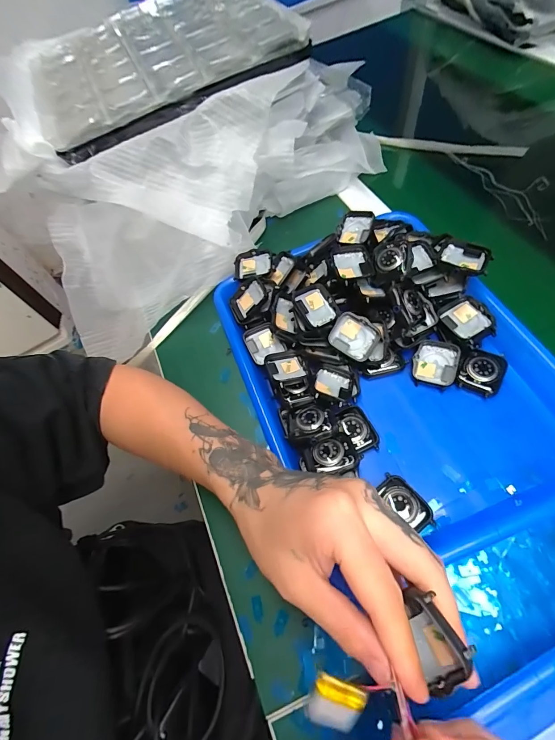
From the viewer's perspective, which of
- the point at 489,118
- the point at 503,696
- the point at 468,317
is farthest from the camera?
the point at 489,118

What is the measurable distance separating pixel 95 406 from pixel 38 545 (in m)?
0.115

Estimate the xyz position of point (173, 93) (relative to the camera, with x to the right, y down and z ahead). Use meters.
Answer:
(-0.103, -0.274, 0.344)

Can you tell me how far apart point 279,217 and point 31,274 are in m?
1.260

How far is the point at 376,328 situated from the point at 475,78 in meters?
0.701

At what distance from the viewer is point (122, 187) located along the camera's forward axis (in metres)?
0.356

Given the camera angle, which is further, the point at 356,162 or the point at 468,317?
the point at 356,162

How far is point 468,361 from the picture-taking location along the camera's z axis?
31.6 centimetres

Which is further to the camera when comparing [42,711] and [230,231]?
[230,231]

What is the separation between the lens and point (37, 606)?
0.813ft

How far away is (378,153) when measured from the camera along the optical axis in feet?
1.607

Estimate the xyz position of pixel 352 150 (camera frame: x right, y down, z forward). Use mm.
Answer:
(94, -274, 433)

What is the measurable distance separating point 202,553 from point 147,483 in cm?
71.4

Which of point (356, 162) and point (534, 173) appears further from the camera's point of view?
point (534, 173)

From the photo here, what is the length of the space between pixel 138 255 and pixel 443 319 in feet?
1.128

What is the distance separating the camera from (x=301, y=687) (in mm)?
242

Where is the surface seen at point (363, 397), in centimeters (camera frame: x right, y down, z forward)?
(8.1, 2.6, 32.9)

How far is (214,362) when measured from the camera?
1.425ft

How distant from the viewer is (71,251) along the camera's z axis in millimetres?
365

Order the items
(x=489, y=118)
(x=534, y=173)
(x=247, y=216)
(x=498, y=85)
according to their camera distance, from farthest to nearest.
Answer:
(x=534, y=173) → (x=489, y=118) → (x=498, y=85) → (x=247, y=216)

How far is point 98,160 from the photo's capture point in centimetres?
34.5

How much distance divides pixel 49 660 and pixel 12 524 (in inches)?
3.80

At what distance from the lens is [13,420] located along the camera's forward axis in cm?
25.6
